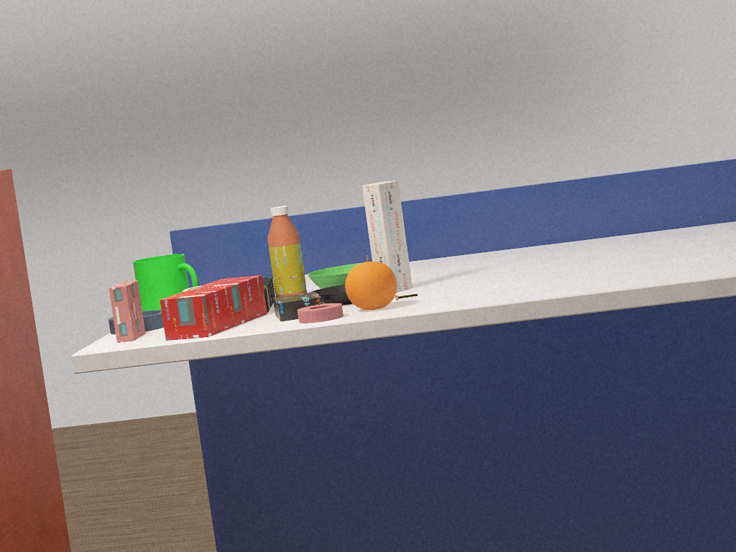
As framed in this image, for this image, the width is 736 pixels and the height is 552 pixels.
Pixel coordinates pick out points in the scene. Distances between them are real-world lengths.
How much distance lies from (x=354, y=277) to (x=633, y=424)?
914mm

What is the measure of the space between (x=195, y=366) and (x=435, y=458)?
503 millimetres

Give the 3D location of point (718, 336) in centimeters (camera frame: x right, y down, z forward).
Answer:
(66.4, 11.4, 367.5)

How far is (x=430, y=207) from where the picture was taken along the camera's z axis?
3.71 meters

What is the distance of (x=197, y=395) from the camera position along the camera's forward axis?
3.81 metres

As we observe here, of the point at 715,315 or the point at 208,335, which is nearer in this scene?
the point at 208,335

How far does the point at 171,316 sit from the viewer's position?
9.881 ft

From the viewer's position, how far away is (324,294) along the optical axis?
10.320 feet

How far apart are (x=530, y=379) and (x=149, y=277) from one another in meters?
0.81

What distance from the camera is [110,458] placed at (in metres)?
7.04

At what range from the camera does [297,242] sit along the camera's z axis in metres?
3.32

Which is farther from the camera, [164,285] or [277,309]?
[164,285]

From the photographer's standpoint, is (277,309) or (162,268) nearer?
(277,309)

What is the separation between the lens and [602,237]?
3.68 meters

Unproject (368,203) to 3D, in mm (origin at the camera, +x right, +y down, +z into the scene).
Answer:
(1, -121, 3248)

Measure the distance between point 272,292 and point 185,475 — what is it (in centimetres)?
329.4

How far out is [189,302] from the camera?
9.830 ft
